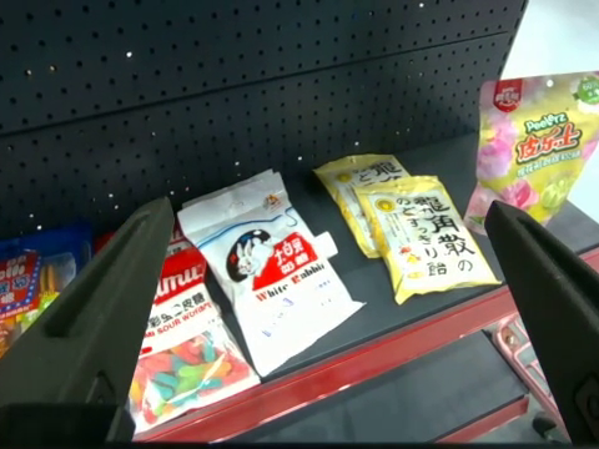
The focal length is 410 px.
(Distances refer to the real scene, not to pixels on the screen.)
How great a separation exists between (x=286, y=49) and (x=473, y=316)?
399mm

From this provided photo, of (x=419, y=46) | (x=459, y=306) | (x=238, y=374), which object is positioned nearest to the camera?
(x=238, y=374)

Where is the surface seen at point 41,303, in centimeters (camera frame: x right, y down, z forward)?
(-28.0, 8.6, 44.1)

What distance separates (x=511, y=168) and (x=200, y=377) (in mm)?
423

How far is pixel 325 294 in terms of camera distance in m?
0.456

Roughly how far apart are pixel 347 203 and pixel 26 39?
40.4 centimetres

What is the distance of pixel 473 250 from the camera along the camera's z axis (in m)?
0.511

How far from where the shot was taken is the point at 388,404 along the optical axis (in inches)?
30.79

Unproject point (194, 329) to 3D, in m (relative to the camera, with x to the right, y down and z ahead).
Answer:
(-0.108, 0.109, 0.418)

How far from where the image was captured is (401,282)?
0.476m

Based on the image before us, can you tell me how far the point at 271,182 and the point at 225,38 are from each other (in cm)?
17.9

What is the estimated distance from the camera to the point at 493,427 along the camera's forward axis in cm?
80.9

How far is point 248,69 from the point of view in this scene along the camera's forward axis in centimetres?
50.5

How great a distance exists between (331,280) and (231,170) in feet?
0.739

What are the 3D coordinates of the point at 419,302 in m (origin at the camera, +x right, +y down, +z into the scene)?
(0.141, 0.092, 0.477)

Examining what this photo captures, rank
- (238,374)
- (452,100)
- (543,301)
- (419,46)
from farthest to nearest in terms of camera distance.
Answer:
(452,100)
(419,46)
(238,374)
(543,301)

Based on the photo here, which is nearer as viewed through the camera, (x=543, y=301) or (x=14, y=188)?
(x=543, y=301)

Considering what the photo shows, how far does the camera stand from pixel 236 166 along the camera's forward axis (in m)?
0.582

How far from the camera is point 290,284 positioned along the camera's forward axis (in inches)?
17.87

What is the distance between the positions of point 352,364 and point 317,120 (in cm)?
33.5

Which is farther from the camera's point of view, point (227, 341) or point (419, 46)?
point (419, 46)

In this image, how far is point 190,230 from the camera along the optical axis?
48.7 cm

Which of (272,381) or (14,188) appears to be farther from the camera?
(14,188)
